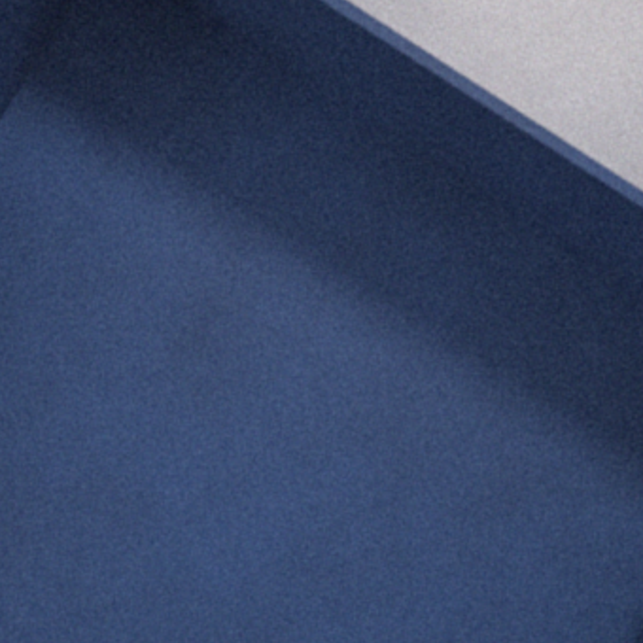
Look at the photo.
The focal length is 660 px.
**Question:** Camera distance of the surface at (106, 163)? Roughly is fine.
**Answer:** ~20cm

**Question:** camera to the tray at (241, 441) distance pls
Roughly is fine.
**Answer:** ~20cm

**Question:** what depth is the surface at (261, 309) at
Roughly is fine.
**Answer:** ~20cm

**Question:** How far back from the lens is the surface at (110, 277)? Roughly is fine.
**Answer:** ~20cm

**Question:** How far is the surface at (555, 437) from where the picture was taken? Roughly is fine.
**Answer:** ~21cm

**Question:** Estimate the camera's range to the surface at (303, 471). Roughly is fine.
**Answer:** ~20cm

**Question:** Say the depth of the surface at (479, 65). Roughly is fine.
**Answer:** ~23cm

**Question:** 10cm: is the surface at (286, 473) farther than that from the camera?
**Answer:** Yes

